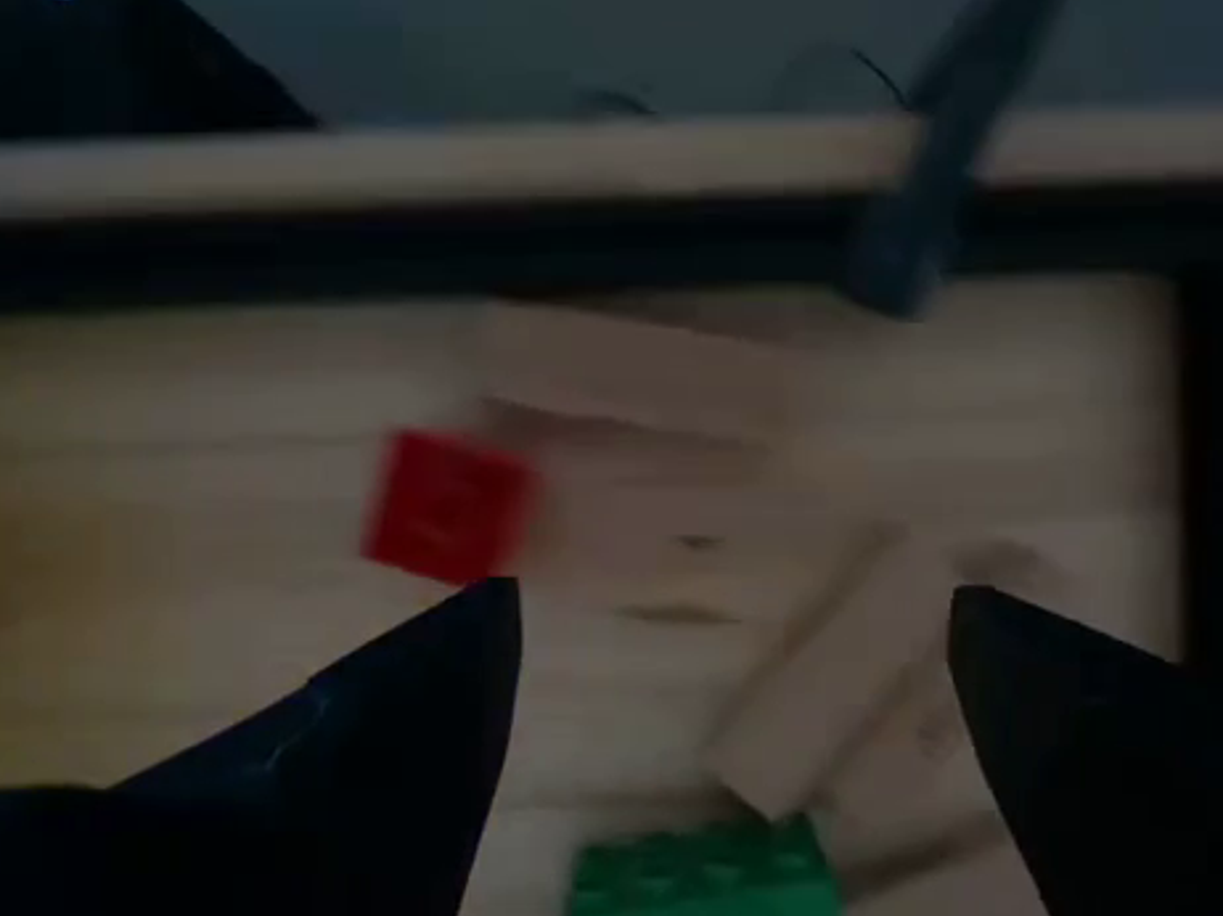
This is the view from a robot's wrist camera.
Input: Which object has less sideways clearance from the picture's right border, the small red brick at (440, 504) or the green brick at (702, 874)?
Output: The green brick.
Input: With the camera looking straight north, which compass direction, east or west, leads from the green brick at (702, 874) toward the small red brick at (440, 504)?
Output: West.
